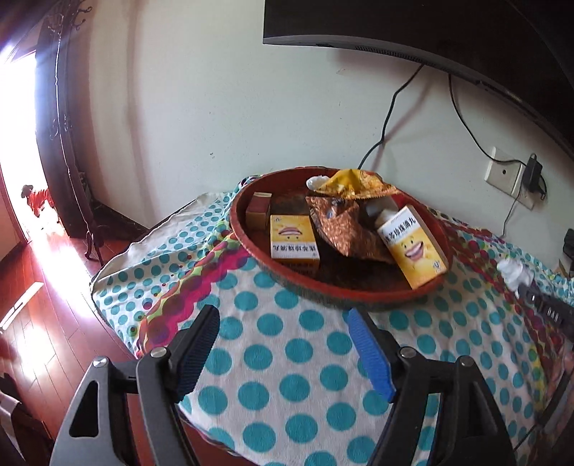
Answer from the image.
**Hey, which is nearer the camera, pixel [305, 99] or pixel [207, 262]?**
pixel [207, 262]

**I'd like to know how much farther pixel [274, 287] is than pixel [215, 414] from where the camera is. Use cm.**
10.4 cm

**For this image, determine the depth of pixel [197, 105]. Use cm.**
54.4 cm

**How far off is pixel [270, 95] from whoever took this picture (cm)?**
44.8 cm

